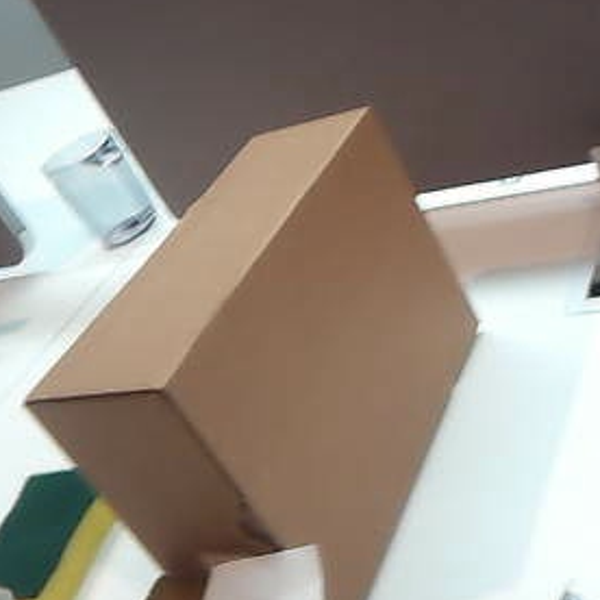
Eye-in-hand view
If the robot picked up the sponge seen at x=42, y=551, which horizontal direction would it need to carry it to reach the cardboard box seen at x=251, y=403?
Right.
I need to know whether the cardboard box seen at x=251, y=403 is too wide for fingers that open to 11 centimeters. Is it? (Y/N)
Y.
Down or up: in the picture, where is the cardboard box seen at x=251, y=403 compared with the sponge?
Up.
